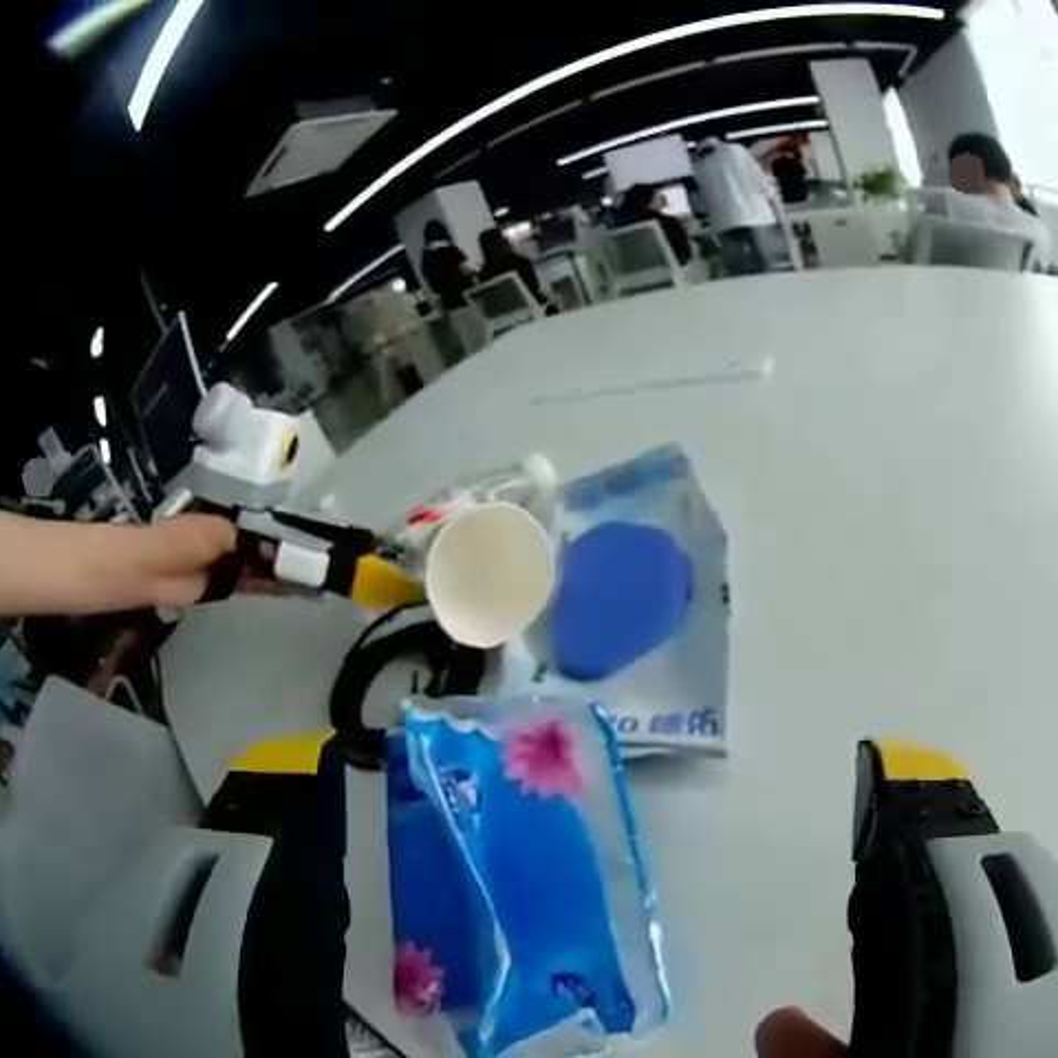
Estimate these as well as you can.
<question>Estimate the real-world distance between the wipe packet located at (635, 591) and the cup located at (492, 569).</question>
<answer>7.7 cm</answer>
<question>Compare the wipe packet with the blue tissue pack: which one is closer to the camera?</question>
<answer>The blue tissue pack</answer>
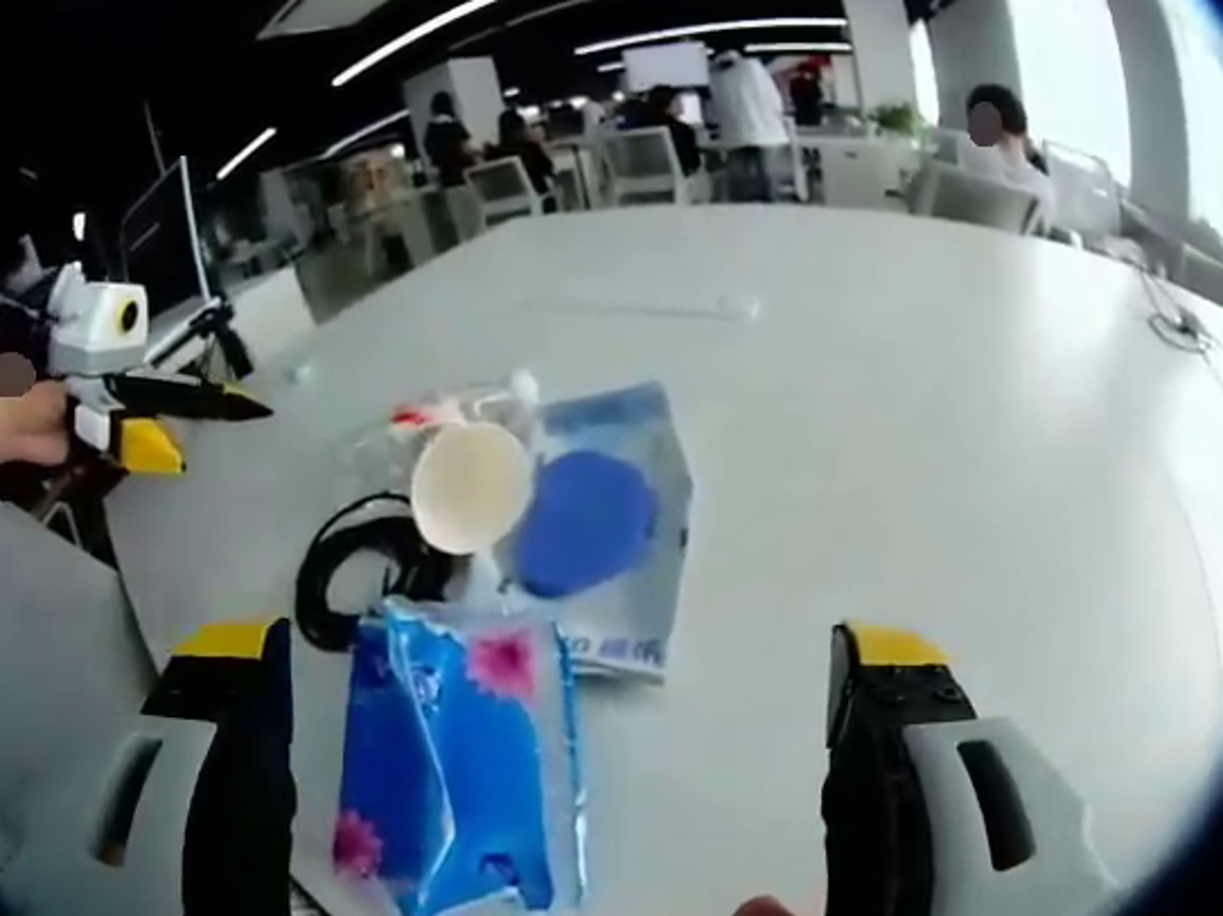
<question>Estimate the real-world distance between the blue tissue pack located at (456, 763) and the blue wipes packet located at (596, 515).</question>
<answer>16.5 cm</answer>
<question>Compare the blue tissue pack with the cup: which one is closer to the camera?</question>
<answer>The blue tissue pack</answer>
